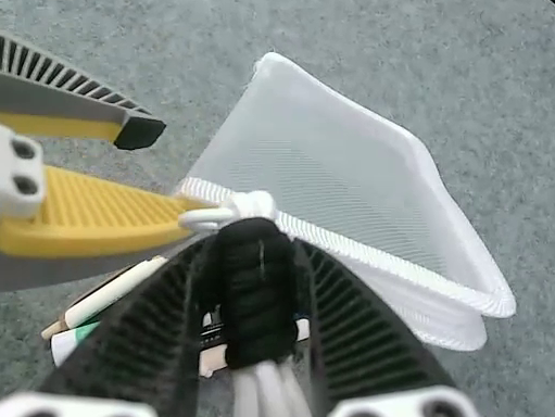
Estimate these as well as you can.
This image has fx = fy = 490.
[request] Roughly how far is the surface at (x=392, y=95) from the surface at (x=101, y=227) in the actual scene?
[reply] 280 millimeters
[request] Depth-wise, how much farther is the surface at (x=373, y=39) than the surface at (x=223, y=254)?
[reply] 242 millimeters
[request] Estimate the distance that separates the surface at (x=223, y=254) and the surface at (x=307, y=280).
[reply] 24 millimeters
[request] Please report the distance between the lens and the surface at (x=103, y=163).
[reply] 303 millimeters
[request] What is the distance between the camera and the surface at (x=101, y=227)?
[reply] 124 millimeters
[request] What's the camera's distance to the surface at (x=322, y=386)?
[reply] 87 millimeters
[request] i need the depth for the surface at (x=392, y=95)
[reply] 357 millimeters
